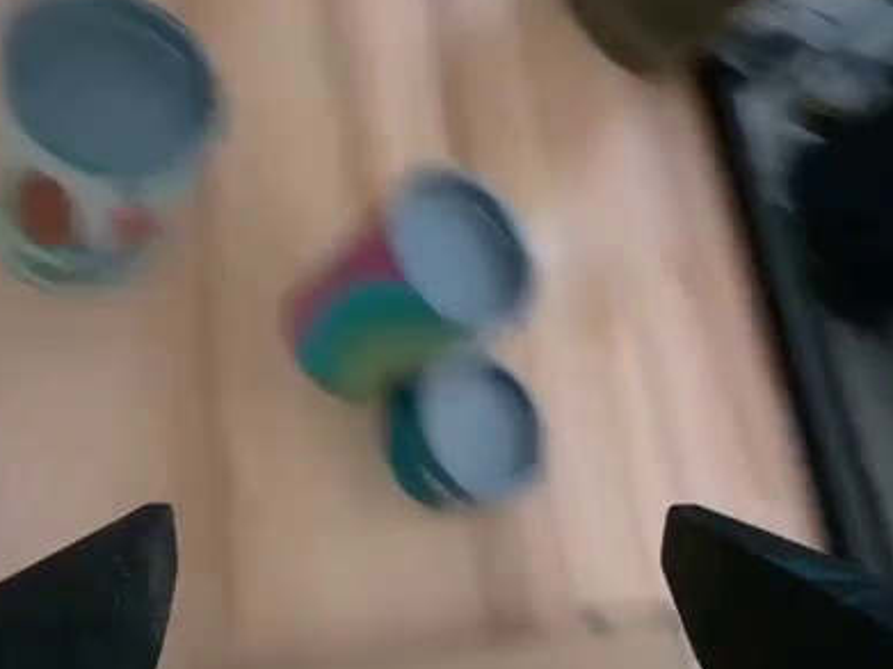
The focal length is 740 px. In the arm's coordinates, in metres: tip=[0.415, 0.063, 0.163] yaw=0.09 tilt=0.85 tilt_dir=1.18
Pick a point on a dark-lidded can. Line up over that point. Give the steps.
Dark-lidded can: pixel (467, 437)
Where the gripper would land: (153, 621)
Offset right in the picture ≈ 0.116 m
Offset up in the picture ≈ 0.078 m
Picture right, in the arm's axes = (cos(yaw), sin(yaw)) = (cos(0.09), sin(0.09)) = (0.996, 0.090)
Picture up, in the arm's axes = (-sin(yaw), cos(yaw)) = (-0.090, 0.996)
Move = offset right · picture right + offset up · picture up = 0.116 · (0.996, 0.090) + 0.078 · (-0.090, 0.996) = (0.109, 0.088) m
Goal = tip + move = (0.415, 0.063) + (0.109, 0.088) = (0.524, 0.151) m
Length of the move = √(0.109² + 0.088²) = 0.140 m
Lined up before moving (within 0.02 m)? 0.140 ≥ 0.02, so no
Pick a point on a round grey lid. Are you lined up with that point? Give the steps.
Round grey lid: pixel (106, 69)
Where the gripper would land: (153, 621)
Offset right in the picture ≈ -0.049 m
Offset up in the picture ≈ 0.149 m
Picture right, in the arm's axes = (cos(yaw), sin(yaw)) = (cos(0.09), sin(0.09)) = (0.996, 0.090)
Picture up, in the arm's axes = (-sin(yaw), cos(yaw)) = (-0.090, 0.996)
Move = offset right · picture right + offset up · picture up = -0.049 · (0.996, 0.090) + 0.149 · (-0.090, 0.996) = (-0.062, 0.144) m
Goal = tip + move = (0.415, 0.063) + (-0.062, 0.144) = (0.353, 0.207) m
Length of the move = √((-0.062)² + 0.144²) = 0.157 m
Lined up (within 0.02 m)? 0.157 ≥ 0.02, so no
